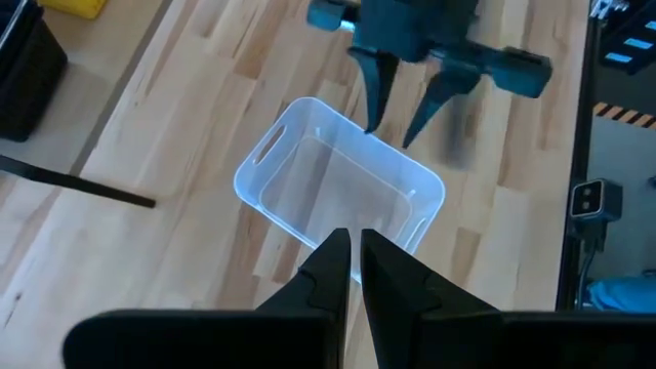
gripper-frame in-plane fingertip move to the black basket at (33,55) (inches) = left 9.7, then up 2.5
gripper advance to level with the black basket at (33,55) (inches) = 7.2
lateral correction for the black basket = left
